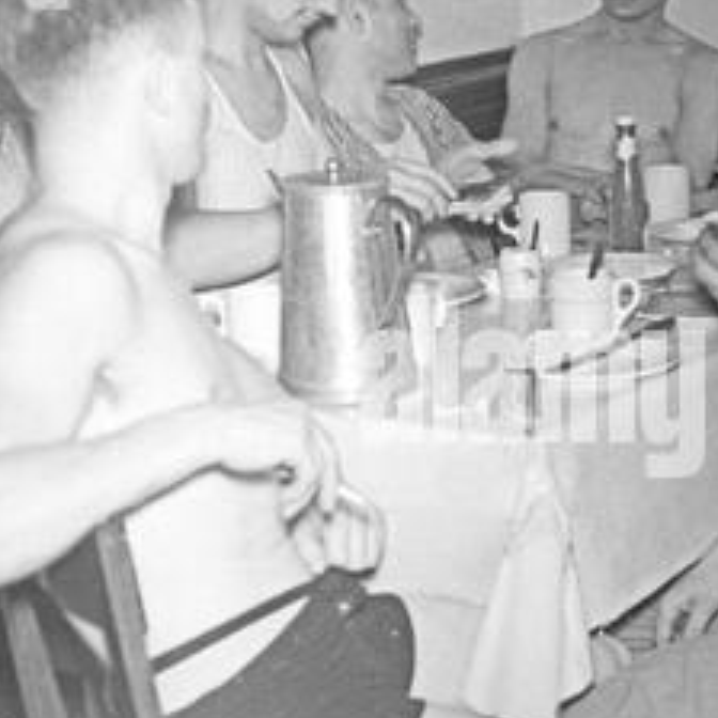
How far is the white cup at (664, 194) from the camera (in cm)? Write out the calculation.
Endpoints: (667, 162), (667, 222)
Actual size ≈ 5.8 cm
Apparent size = 222 − 162 = 60 px
Focal length ≈ 2050 px
Depth = focal length × actual size ÷ apparent size = 2050 × 5.8 ÷ 60 = 198.2 cm
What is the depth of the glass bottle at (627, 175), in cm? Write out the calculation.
Endpoints: (632, 116), (626, 251)
Actual size ≈ 12.8 cm
Apparent size = √((632 − 626)² + (251 − 116)²) = 135 px
Depth = focal length × actual size ÷ apparent size = 2050 × 12.8 ÷ 135 = 194.4 cm
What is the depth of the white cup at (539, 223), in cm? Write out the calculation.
Endpoints: (546, 189), (546, 260)
Actual size ≈ 6.5 cm
Apparent size = 260 − 189 = 71 px
Depth = focal length × actual size ÷ apparent size = 2050 × 6.5 ÷ 71 = 187.7 cm
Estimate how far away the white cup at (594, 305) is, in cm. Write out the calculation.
Endpoints: (547, 294), (642, 294)
Actual size ≈ 7.7 cm
Apparent size = 642 − 547 = 95 px
Depth = focal length × actual size ÷ apparent size = 2050 × 7.7 ÷ 95 = 166.2 cm
